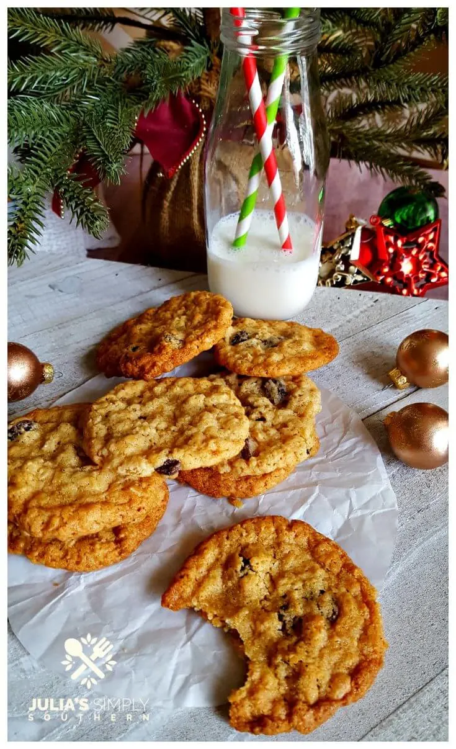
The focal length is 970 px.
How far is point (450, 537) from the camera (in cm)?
40.4
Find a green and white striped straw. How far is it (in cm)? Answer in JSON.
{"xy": [257, 158], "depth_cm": 45.8}
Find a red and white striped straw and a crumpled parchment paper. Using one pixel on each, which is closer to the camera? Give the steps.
Red and white striped straw: pixel (263, 138), depth ~ 45.2 cm
Crumpled parchment paper: pixel (185, 523), depth ~ 40.3 cm
Comparison: 40.3 < 45.2
Closer to the camera: crumpled parchment paper
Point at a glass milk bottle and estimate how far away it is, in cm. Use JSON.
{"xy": [296, 156], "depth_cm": 47.7}
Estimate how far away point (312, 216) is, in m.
0.499
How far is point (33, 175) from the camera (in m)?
0.458
